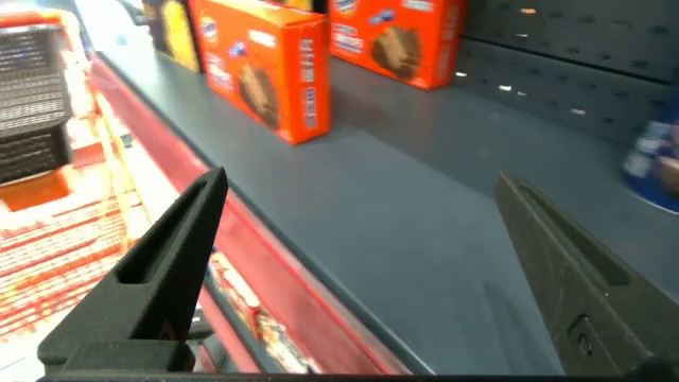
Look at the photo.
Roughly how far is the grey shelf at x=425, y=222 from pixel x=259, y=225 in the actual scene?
4.9 inches
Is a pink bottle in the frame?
No
